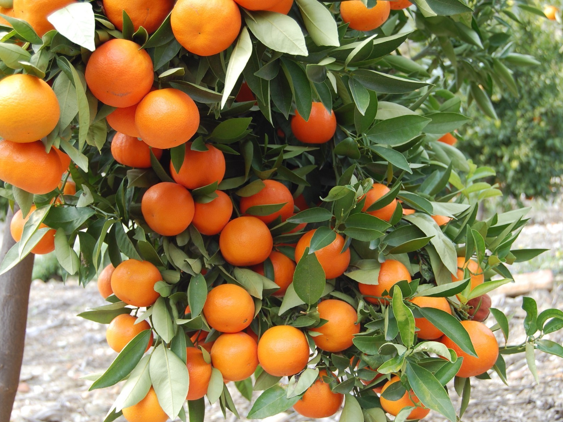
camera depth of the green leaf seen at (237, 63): 632 mm
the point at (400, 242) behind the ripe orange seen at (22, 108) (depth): 231 mm
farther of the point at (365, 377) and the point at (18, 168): the point at (365, 377)
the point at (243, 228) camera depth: 815 mm
